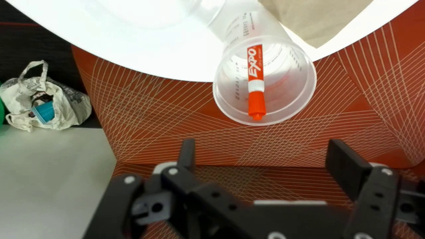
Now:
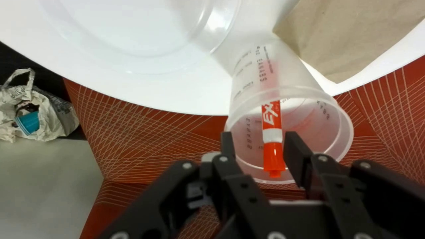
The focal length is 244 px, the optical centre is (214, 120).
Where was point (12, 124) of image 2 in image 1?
[29, 114]
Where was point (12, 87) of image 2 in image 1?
[27, 79]
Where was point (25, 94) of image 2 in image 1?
[40, 85]
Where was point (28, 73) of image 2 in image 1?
[41, 65]
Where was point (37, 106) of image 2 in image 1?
[51, 96]
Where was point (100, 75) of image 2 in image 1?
[115, 47]
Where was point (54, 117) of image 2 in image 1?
[68, 106]
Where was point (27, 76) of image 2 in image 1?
[41, 68]
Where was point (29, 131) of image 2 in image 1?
[45, 120]
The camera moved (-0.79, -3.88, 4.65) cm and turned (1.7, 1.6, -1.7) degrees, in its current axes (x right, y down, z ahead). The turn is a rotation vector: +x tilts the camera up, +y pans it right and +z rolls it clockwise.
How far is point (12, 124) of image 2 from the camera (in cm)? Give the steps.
Match in image 1: (29, 114)
Lens distortion: small
Corrected for the turn = (29, 114) rotated by (-1.7, -1.6, 1.7) degrees = (18, 115)
Parallax in y = 115 - 124 = -9 px, too small to triangulate
Estimated depth ≈ 111.5 cm
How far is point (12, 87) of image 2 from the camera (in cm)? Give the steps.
Match in image 1: (27, 79)
Lens distortion: small
Corrected for the turn = (27, 79) rotated by (-1.7, -1.6, 1.7) degrees = (18, 80)
Parallax in y = 80 - 87 = -7 px, too small to triangulate
Estimated depth ≈ 104.7 cm
